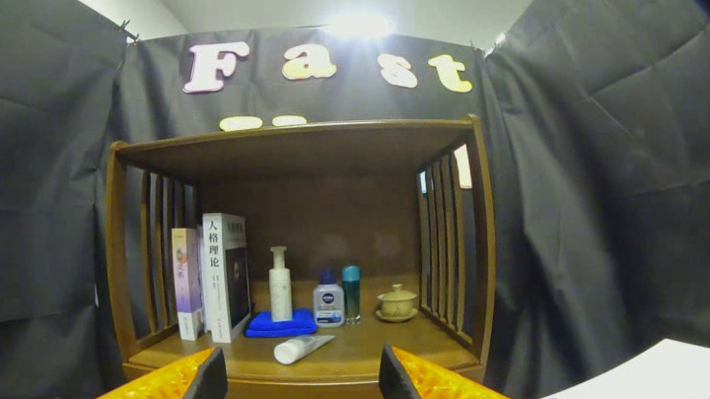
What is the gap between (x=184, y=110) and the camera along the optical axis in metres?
1.129

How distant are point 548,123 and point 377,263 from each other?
1038 mm

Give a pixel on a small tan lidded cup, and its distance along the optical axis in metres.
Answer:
(396, 301), 0.611 metres

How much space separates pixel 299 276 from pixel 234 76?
3.538 ft

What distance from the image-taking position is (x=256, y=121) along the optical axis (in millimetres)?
1222

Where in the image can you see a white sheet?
(649,397)

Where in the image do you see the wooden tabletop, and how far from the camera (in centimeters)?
(364,355), 45.1 centimeters

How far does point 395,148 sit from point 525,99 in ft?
3.793

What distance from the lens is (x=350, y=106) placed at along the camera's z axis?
1.333m

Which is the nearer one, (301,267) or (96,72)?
(301,267)

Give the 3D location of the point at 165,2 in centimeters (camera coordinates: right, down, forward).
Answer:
(-159.7, -213.5, 201.1)

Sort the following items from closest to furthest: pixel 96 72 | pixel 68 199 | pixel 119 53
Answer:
pixel 68 199 → pixel 96 72 → pixel 119 53

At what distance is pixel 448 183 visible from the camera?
570 mm

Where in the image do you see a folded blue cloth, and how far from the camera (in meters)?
[290, 328], 0.546 meters

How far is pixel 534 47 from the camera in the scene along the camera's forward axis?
1188 millimetres

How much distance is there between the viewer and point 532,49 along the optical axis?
1.207m

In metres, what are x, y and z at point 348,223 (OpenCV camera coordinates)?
(-0.014, 0.062, 0.748)

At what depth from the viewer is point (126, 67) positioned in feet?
3.485

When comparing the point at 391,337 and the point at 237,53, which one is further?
the point at 237,53

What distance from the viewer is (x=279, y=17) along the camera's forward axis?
2552mm

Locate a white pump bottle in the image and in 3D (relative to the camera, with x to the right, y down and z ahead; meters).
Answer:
[280, 285], at (-0.146, 0.196, 0.611)

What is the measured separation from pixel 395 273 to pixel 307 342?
0.336m

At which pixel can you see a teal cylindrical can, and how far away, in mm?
(352, 291), 627 mm
